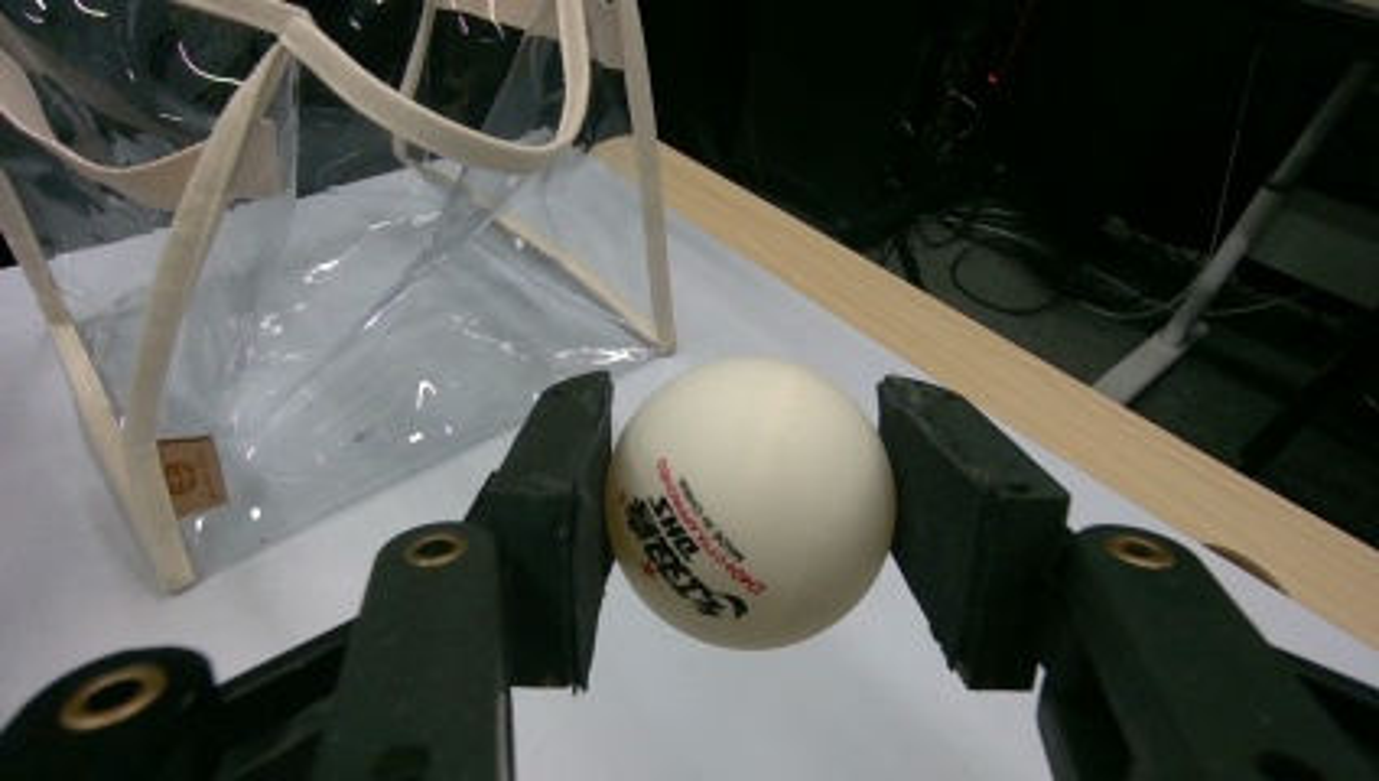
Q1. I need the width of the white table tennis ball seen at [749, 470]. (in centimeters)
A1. Roughly 3.6 cm

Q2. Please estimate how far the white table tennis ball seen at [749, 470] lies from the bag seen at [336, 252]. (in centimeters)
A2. Roughly 43.2 cm

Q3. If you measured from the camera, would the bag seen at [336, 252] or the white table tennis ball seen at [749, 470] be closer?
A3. The white table tennis ball

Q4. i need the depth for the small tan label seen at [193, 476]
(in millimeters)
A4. Roughly 265 mm

